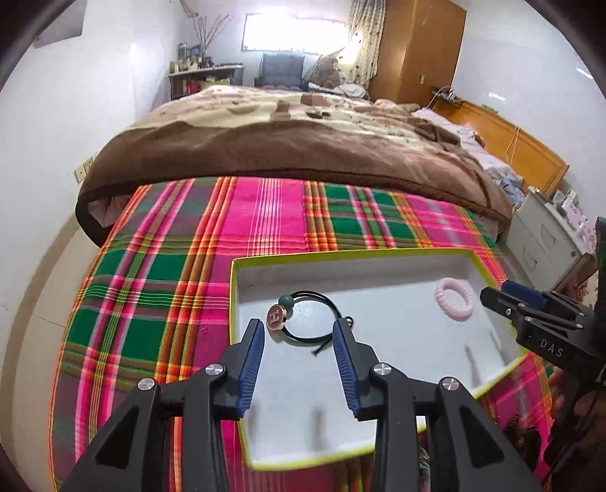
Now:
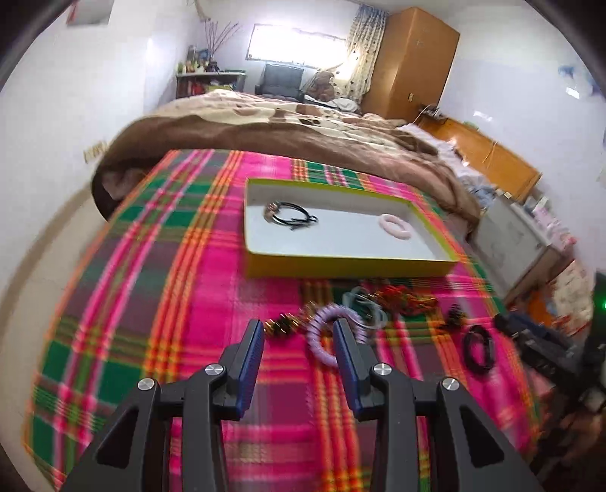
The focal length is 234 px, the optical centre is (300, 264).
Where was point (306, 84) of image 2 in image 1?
[309, 71]
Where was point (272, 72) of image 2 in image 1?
[270, 61]
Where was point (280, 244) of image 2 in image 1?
[297, 389]
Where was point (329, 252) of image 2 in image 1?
hidden
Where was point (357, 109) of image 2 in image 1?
[365, 95]
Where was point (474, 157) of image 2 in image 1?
[496, 144]
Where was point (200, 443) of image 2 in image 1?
on the gripper
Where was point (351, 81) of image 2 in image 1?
[356, 66]
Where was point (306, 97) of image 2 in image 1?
[310, 85]
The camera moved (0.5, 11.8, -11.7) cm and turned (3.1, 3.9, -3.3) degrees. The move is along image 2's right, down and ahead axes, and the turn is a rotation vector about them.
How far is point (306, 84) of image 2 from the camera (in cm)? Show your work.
Match in image 1: (309, 71)
Lens distortion: too large to triangulate
Estimated depth ≈ 213.7 cm
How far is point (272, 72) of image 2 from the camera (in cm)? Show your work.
Match in image 1: (270, 61)
Lens distortion: too large to triangulate
Estimated depth ≈ 199.7 cm
